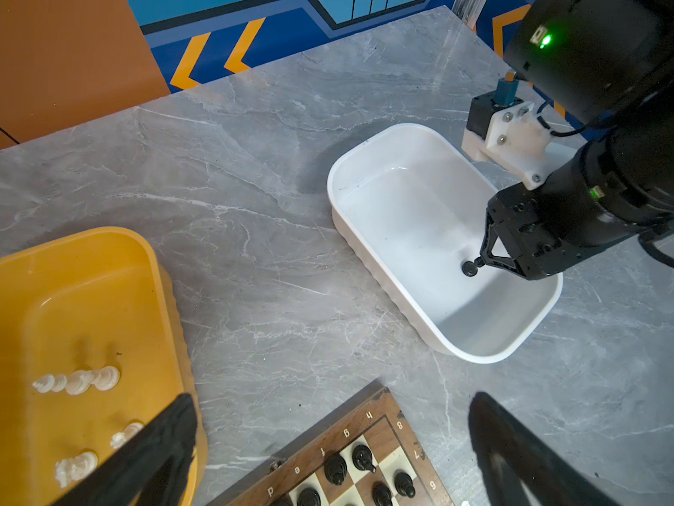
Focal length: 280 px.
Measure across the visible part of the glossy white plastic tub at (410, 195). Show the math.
Real size ≈ 24.7 cm
Edges: (364, 141), (520, 344)
Apparent size = sqrt((520 - 364)^2 + (344 - 141)^2) = 256 px
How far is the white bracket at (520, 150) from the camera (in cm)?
21.1
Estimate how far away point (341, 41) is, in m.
0.490
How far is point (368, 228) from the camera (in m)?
0.357
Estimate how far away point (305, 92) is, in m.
0.439
